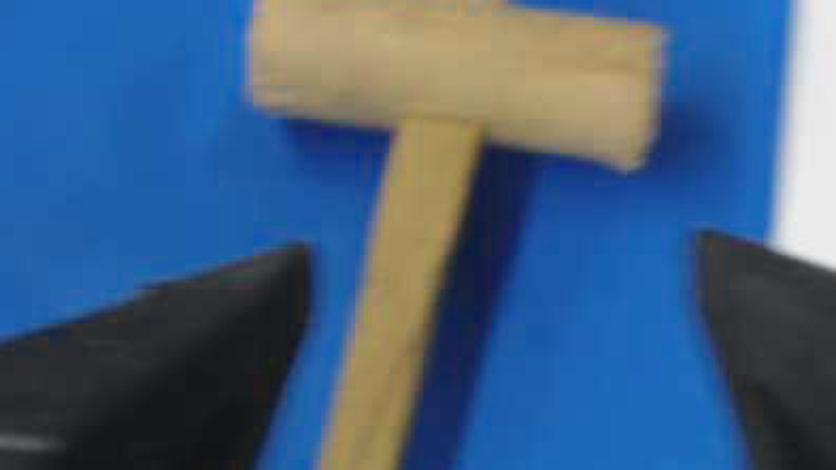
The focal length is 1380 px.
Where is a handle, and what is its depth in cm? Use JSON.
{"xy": [428, 175], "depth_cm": 37.5}
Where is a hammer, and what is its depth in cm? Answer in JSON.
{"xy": [456, 69], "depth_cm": 37.8}
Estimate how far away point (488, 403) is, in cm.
36.1
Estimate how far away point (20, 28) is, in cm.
45.2
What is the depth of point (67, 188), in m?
0.412
